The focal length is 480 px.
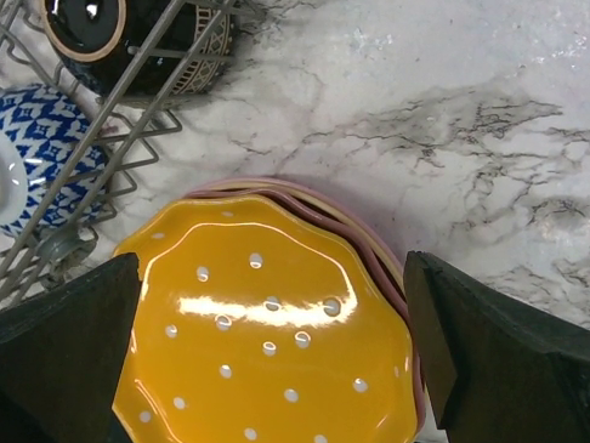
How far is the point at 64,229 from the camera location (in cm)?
32.7

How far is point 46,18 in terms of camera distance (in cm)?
24.3

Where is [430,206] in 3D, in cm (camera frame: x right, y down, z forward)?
(7.6, -0.8, 26.7)

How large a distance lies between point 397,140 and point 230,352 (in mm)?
157

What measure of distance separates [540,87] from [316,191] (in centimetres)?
13.2

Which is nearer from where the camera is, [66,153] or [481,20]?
[481,20]

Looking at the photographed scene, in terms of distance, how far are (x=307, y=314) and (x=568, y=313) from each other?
0.461ft

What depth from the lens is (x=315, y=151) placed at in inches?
11.12

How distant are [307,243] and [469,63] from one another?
12.4cm

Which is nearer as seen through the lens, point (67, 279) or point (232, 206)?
point (232, 206)

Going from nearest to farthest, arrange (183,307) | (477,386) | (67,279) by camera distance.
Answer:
(477,386) → (183,307) → (67,279)

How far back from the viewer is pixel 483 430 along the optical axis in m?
0.094

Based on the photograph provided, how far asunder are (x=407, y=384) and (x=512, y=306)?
6.09 inches

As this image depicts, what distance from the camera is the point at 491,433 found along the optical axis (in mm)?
91

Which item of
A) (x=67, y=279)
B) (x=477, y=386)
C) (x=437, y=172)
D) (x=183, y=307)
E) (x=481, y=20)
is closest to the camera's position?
(x=477, y=386)

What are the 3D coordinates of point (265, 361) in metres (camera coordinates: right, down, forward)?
(-0.017, 0.080, 0.276)

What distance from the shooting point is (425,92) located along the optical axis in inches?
9.92

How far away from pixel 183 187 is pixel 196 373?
4.74 inches

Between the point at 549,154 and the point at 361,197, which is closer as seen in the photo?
the point at 549,154

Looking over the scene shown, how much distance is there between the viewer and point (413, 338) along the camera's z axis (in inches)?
9.12

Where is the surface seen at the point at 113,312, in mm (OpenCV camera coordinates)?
(-48, 24, 127)

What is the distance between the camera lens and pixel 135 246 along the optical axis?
0.915 ft

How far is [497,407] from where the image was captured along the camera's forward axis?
0.289 ft
